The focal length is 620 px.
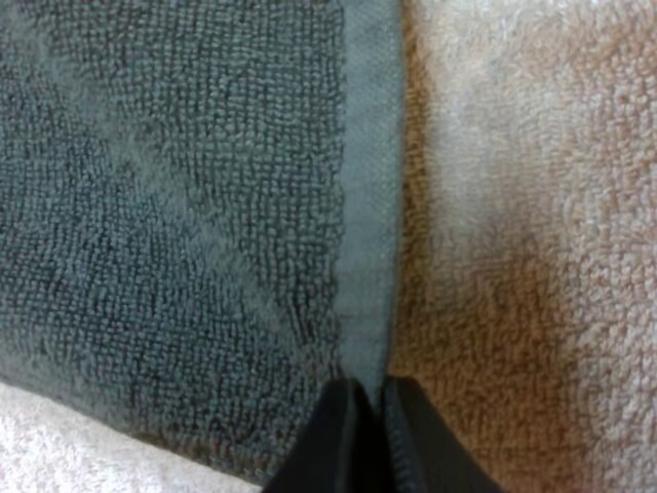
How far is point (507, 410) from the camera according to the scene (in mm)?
148

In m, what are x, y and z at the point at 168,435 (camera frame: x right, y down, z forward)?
(-0.038, 0.041, 0.145)

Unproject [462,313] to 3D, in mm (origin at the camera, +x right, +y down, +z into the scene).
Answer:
(31, 14, 154)

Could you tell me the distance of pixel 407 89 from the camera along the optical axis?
13.7 centimetres

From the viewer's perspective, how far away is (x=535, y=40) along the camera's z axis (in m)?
0.14

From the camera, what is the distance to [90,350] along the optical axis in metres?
0.15

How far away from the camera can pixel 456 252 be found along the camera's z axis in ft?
0.47

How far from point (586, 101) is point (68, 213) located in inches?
4.94

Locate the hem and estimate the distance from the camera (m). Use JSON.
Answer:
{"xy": [369, 205], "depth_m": 0.138}

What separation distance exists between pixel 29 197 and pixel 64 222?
0.040 feet

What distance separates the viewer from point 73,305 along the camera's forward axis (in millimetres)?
152

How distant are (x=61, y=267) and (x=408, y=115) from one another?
0.09 m

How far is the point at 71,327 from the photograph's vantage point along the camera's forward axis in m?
0.15

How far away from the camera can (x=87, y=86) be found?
0.15m

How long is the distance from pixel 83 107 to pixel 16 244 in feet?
0.12
